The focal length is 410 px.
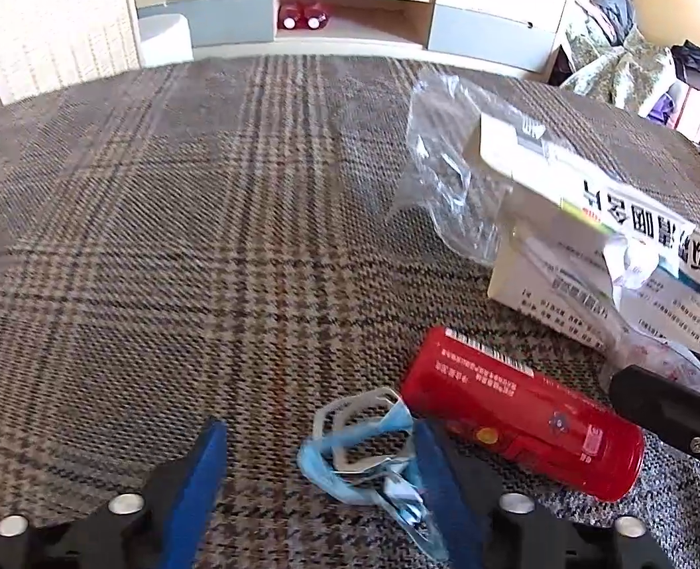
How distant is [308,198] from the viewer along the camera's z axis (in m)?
0.205

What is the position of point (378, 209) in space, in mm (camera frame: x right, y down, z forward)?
(14, -38, 203)

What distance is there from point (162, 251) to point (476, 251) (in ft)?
0.477

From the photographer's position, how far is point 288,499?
4.64 inches

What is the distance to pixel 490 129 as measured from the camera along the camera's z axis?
0.142 meters

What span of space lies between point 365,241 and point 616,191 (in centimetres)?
11.5

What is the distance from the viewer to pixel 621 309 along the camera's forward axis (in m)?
0.142

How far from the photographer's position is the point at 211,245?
18.0 cm

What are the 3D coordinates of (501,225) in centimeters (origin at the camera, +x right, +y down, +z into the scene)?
(5.7, -2.3, 14.6)

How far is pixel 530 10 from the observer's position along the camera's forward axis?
1.067m

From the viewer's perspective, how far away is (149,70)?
312 millimetres

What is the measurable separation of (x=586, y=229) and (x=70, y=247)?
234mm

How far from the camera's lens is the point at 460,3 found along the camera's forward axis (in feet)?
3.514

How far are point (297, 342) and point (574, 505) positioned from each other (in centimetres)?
12.6

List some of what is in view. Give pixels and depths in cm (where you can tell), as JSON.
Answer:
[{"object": "plaid tablecloth", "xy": [124, 227], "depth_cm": 18.5}, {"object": "crumpled blue packet", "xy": [362, 465]}]

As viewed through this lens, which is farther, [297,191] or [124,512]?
[297,191]

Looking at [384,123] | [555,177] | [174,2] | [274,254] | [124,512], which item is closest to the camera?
[124,512]

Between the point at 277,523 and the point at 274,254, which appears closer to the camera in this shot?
the point at 277,523
